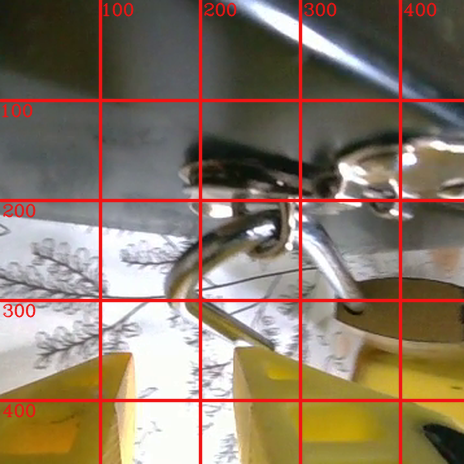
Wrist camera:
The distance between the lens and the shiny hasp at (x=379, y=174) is 6.9 centimeters.
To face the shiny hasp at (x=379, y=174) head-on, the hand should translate 2.6 centimeters to the right and 4.4 centimeters up.
